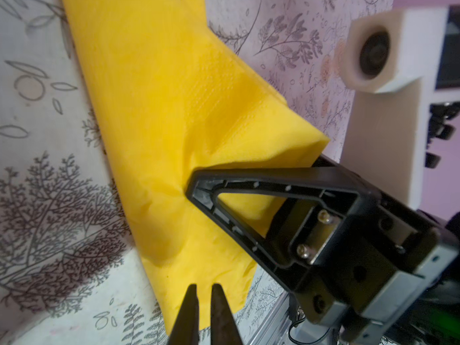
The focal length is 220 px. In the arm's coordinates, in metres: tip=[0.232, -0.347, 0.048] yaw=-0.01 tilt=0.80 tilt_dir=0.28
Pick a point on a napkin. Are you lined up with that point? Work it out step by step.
Napkin: pixel (187, 111)
Going straight down, the gripper lands at: (164, 264)
Gap right in the picture ~ 0.010 m
Gap up in the picture ~ 0.070 m
Picture right, in the arm's axes = (cos(yaw), sin(yaw)) = (cos(-0.01), sin(-0.01)) = (1.000, -0.010)
Picture up, in the arm's axes = (-sin(yaw), cos(yaw)) = (0.010, 1.000)
Move = gap right * picture right + gap up * picture up = 0.010 * (1.000, -0.010) + 0.070 * (0.010, 1.000) = (0.011, 0.070) m
New position = tip + move = (0.232, -0.347) + (0.011, 0.070) = (0.243, -0.277) m
Distance to move = sqrt(0.011**2 + 0.070**2) = 0.071 m
Lined up (within 0.02 m)? 0.071 >= 0.02, so no
